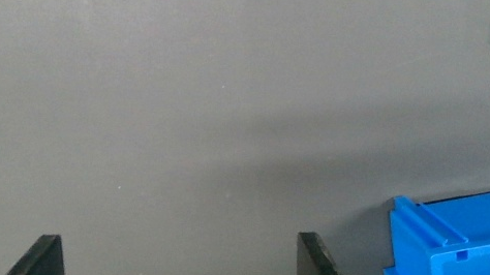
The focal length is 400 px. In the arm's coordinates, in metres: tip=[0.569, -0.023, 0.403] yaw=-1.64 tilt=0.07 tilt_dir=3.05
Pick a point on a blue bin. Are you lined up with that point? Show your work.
Blue bin: at (464, 249)
Where the gripper would land: (200, 106)
Offset right in the image ~ 0.295 m
Offset up in the image ~ -0.144 m
Image right, in the arm's axes = (cos(yaw), sin(yaw)) = (cos(-1.64), sin(-1.64)) = (-0.069, -0.998)
Image up, in the arm's axes = (-sin(yaw), cos(yaw)) = (0.998, -0.069)
Move = offset right * image right + offset up * image up = 0.295 * (-0.069, -0.998) + (-0.144) * (0.998, -0.069) = (-0.164, -0.284) m
Goal = tip + move = (0.569, -0.023) + (-0.164, -0.284) = (0.405, -0.307) m
Distance to move = sqrt((-0.164)**2 + (-0.284)**2) = 0.328 m
Lined up (within 0.02 m)? 0.328 >= 0.02, so no
